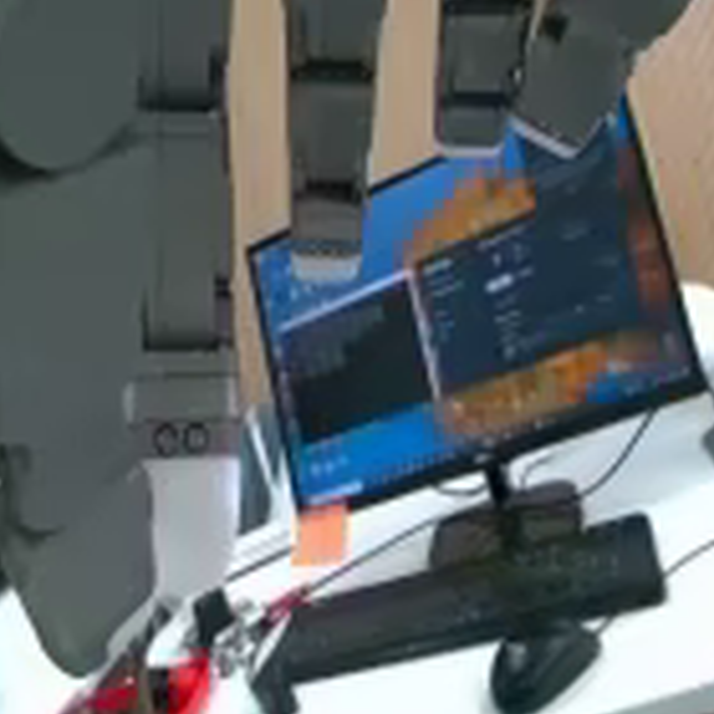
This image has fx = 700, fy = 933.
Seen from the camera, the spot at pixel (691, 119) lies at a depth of 226.7 centimetres.
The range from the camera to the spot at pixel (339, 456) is 98.5 centimetres.
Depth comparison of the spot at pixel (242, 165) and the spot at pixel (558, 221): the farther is the spot at pixel (242, 165).
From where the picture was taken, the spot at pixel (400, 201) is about 96.6 centimetres away.
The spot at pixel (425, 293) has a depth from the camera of 95.6 centimetres.
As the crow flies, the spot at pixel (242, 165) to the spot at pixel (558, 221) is 188.9 centimetres.
